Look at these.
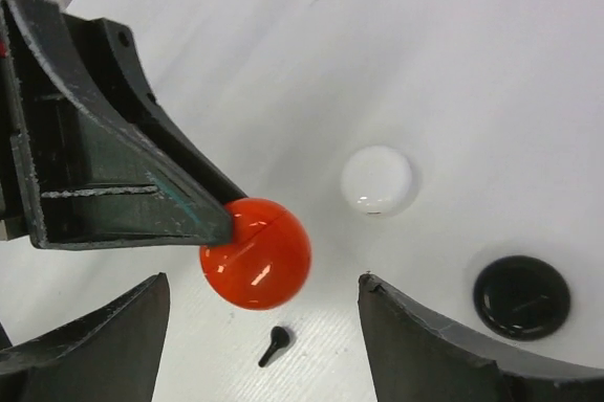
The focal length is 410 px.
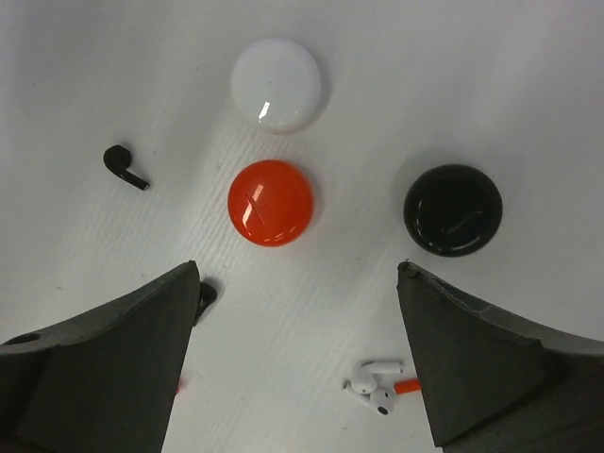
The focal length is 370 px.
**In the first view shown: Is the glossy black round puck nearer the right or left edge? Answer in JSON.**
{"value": "right"}

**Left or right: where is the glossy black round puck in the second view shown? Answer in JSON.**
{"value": "right"}

